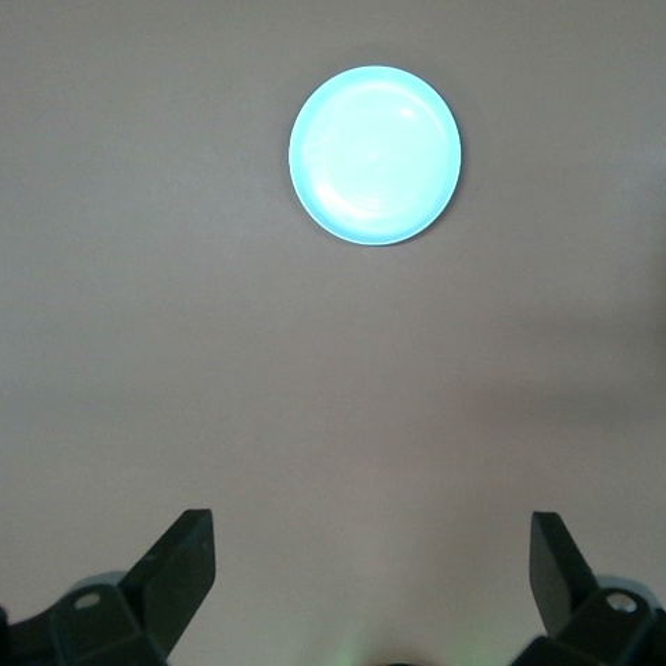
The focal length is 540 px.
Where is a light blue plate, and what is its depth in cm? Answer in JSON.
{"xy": [375, 139], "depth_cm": 58.3}
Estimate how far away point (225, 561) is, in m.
0.683
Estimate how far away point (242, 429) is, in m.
0.653
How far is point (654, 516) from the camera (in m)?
0.640
